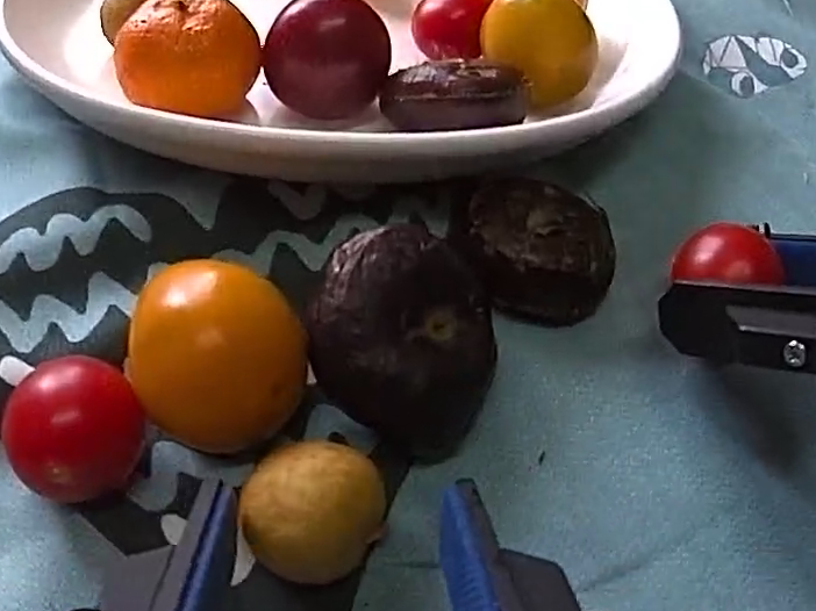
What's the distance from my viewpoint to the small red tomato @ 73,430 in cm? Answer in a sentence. That's 12.8 centimetres.
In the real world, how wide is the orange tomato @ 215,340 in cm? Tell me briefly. 3.6 centimetres or so.
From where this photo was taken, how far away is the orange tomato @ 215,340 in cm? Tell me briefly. About 13.5 centimetres from the camera.
